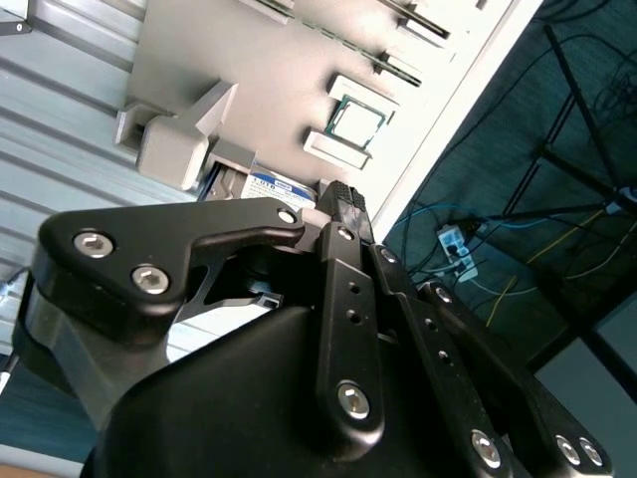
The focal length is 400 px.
> The grey parts tray seen at (x=250, y=70) — depth? Answer in mm. No need to be exact.
305 mm
> Between the disk seen at (x=274, y=185) and pixel (x=460, y=386), what's closest to the camera?
Pixel (x=460, y=386)
> What is the distance between the camera and pixel (x=414, y=107)? Answer in mm. No need to be exact.
324 mm
> Depth reading at pixel (x=231, y=276)? Answer in mm. No need to be exact.
108 mm
> Is pixel (x=351, y=251) nearer than 79 mm to the camera or not? True or false?
False
> So which is further, pixel (x=424, y=14) or pixel (x=609, y=105)?
Pixel (x=609, y=105)
> Is pixel (x=183, y=281) more than 30 mm from where the picture was taken? True or false?
True
